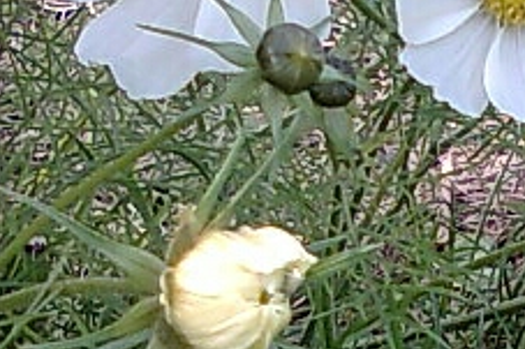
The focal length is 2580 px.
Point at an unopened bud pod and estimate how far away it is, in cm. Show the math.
Pixel: (232, 294)
Endpoints: (181, 345), (290, 236)
Size in pixels = √((290 − 181)² + (345 − 236)²) = 154 px
Actual size ≈ 2.5 cm
Distance from the camera = focal length × actual size / size in pixels = 2580 × 2.5 / 154 = 41.9 cm
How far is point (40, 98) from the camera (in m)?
0.567
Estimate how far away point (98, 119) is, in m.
0.568
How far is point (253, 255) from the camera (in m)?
0.414
